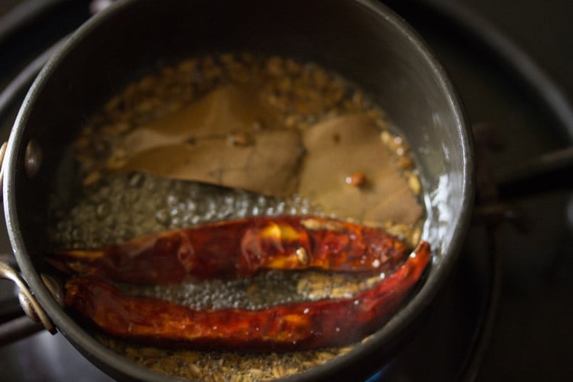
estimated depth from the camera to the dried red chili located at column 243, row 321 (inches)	9
